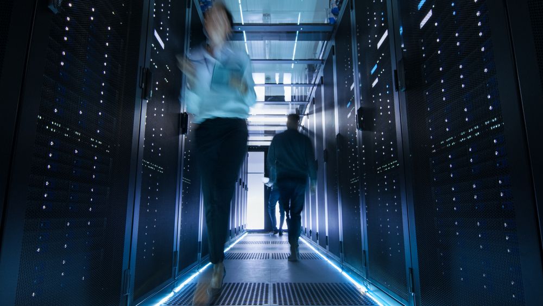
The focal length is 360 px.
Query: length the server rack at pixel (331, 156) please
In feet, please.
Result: 7.5 feet or so.
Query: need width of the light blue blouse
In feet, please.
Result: I'd put it at 1.4 feet.
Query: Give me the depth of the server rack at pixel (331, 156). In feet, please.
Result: The server rack at pixel (331, 156) sits about 13.1 feet away.
